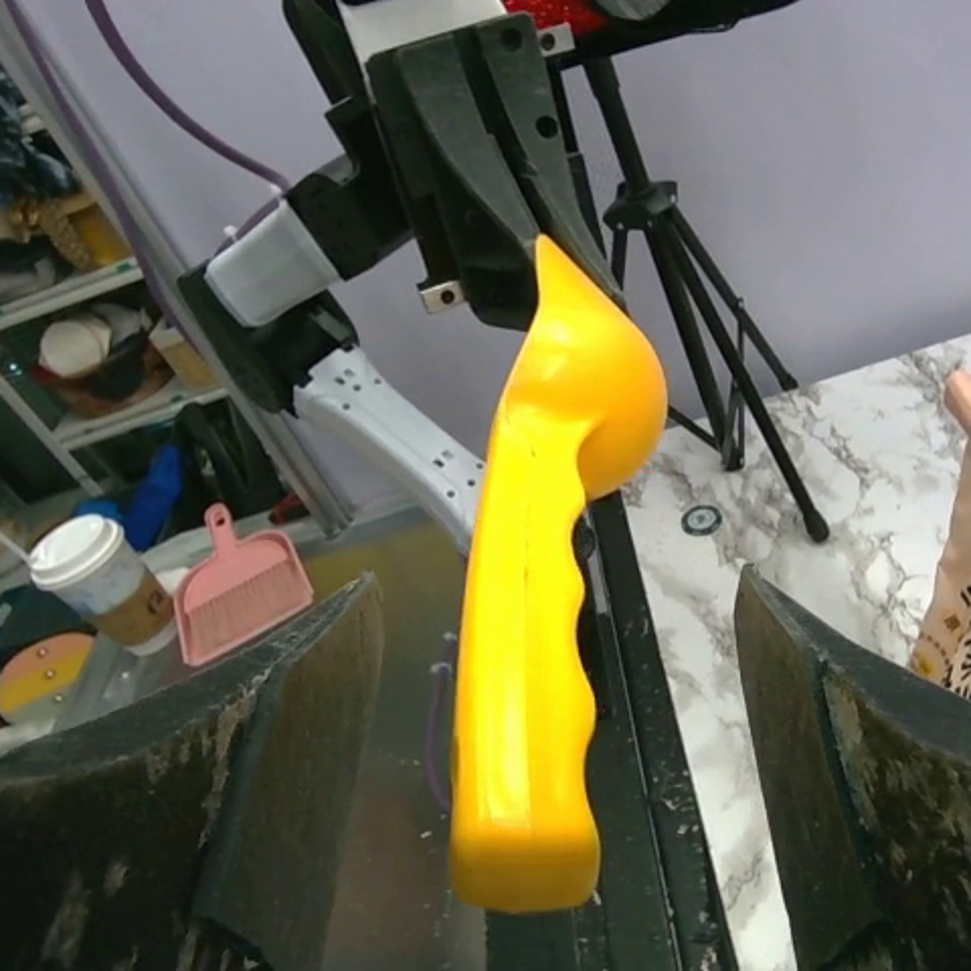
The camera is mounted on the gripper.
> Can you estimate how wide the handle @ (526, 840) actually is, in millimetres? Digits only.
20
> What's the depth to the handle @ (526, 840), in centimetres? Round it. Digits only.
11
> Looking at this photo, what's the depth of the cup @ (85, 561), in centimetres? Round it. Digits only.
77
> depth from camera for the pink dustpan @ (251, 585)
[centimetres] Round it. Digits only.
86
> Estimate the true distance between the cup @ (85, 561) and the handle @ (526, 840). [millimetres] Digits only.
816
